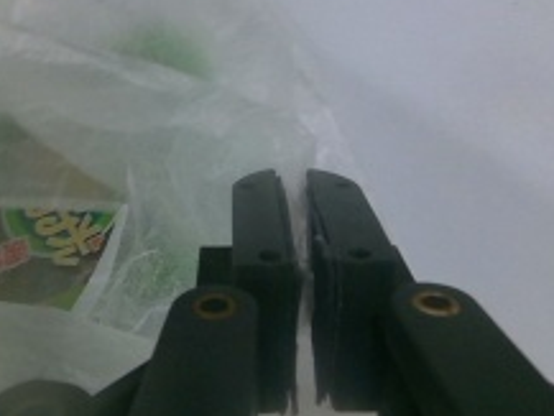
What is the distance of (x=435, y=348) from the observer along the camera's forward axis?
64 mm

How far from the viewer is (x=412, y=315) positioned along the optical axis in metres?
0.070

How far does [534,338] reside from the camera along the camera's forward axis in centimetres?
18.7

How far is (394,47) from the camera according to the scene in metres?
0.232

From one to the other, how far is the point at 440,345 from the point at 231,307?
1.00 inches

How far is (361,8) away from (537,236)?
119mm

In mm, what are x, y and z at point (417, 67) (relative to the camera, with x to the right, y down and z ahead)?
(57, -57, 227)

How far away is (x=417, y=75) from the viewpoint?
0.741 feet

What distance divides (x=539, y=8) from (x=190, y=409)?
0.234 meters

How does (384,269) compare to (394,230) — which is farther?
(394,230)

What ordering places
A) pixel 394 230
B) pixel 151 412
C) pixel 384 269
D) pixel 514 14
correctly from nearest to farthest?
pixel 151 412 < pixel 384 269 < pixel 394 230 < pixel 514 14

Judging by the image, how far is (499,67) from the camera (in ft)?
0.731

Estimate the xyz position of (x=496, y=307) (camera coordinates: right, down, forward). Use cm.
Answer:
(7.3, 3.3, 19.1)

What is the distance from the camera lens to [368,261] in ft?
0.257

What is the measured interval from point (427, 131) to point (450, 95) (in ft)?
0.062

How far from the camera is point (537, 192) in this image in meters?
0.203

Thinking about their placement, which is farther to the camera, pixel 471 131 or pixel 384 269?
pixel 471 131

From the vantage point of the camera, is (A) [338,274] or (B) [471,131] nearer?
(A) [338,274]

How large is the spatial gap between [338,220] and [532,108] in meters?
0.157

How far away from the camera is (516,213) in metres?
0.201

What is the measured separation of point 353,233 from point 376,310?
13 millimetres

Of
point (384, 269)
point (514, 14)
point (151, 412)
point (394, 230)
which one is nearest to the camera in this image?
point (151, 412)

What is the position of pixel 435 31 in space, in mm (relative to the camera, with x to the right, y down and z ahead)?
(66, -74, 233)
